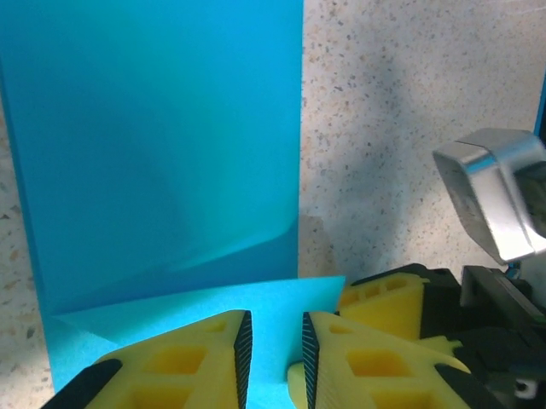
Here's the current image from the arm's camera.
the move, not forward, that aims the claw at the paper located at column 97, row 331 (centimeters)? Format: JSON Positive means right and up.
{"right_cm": -5.4, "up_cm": -0.6}
Depth estimate for the paper located at column 97, row 331, please. (in centimeters) Format: JSON
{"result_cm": 9.8}
